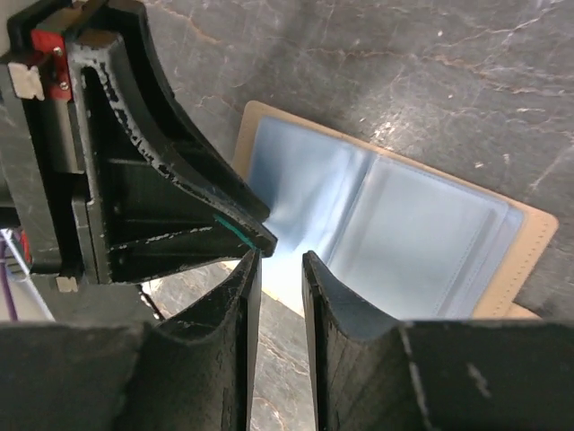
The range from the camera to point [509, 409] is 29 mm.
Measured from the camera, point [399, 72] is 170 mm away.
The distance from the camera to point [68, 122] comes out to 110 mm.
The depth at point [221, 83] is 223 mm.
The camera is separated from point [277, 176] by 202 mm.
